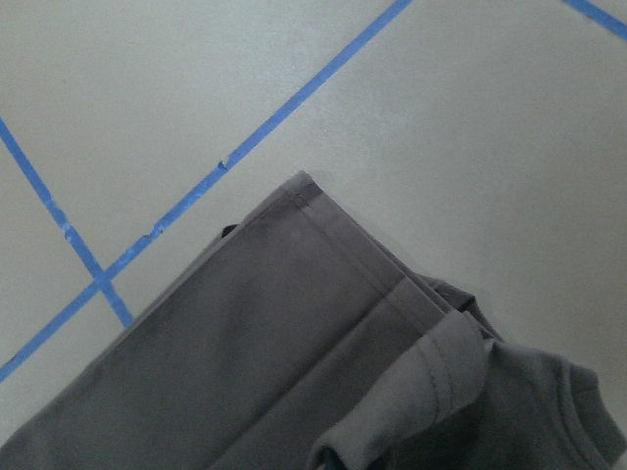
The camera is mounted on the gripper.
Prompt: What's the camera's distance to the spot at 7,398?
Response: 33.9 cm.

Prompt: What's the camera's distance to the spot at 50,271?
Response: 36.1 cm.

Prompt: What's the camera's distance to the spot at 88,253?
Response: 35.7 cm.

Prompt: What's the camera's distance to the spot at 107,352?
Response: 32.7 cm.

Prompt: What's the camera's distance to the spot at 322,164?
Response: 33.2 cm.

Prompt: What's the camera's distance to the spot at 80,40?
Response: 42.7 cm.

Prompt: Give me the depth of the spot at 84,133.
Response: 39.4 cm.

